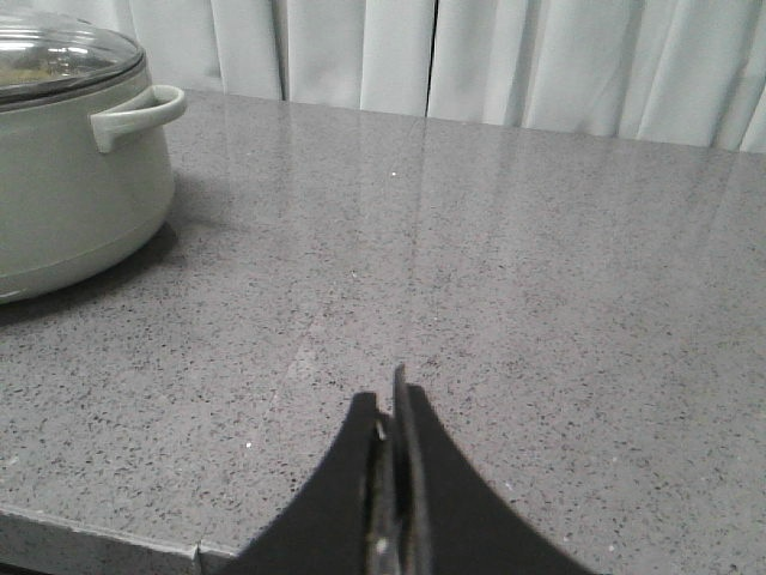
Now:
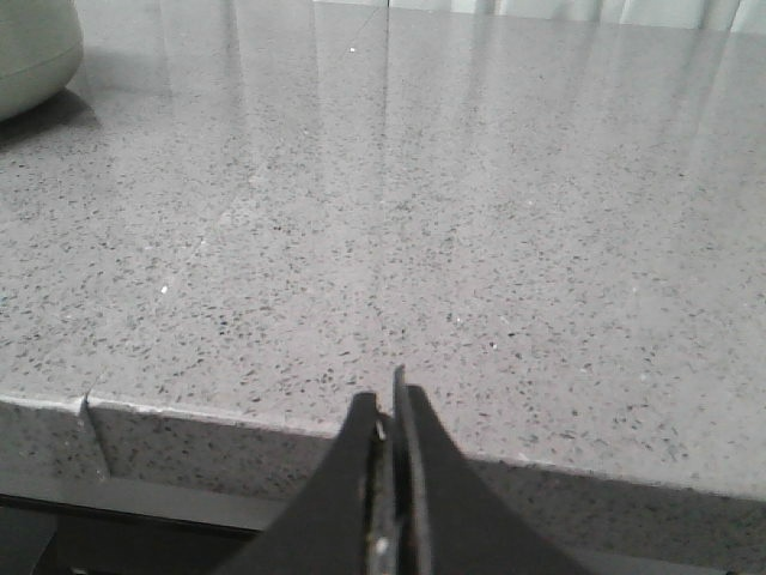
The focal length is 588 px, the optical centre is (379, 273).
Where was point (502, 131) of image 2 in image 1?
[518, 276]
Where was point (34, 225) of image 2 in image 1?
[146, 375]
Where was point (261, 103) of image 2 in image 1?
[317, 240]
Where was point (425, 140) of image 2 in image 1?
[453, 286]
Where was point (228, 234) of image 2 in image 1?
[294, 388]
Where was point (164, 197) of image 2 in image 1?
[243, 346]
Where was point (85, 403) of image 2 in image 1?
[198, 550]
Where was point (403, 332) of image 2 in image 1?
hidden
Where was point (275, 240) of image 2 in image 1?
[331, 395]
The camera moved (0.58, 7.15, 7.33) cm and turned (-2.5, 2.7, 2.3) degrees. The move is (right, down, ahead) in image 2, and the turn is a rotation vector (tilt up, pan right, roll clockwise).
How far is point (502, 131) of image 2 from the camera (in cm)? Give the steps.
In image 1: (518, 276)
Lens distortion: small
Corrected for the turn = (518, 276) rotated by (2.5, -2.7, -2.3) degrees = (489, 245)
Parallax in y = 245 − 131 = 114 px
Pixels from centre = 245 − 273 = -28 px
Depth = (focal length × move down − pixels from centre × move ahead) / parallax = (588 × 7.15 − (-28) × 7.33) / 114 = (4204.2 − (-205.24)) / 114 = 4409.44 / 114 = 38.7 cm
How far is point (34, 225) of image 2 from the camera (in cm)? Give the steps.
In image 1: (146, 375)
Lens distortion: small
Corrected for the turn = (146, 375) rotated by (2.5, -2.7, -2.3) degrees = (119, 360)
Parallax in y = 360 − 225 = 135 px
Pixels from centre = 360 − 273 = 87 px
Depth = (focal length × move down − pixels from centre × move ahead) / parallax = (588 × 7.15 − 87 × 7.33) / 135 = (4204.2 − 637.71) / 135 = 3566.49 / 135 = 26.4 cm
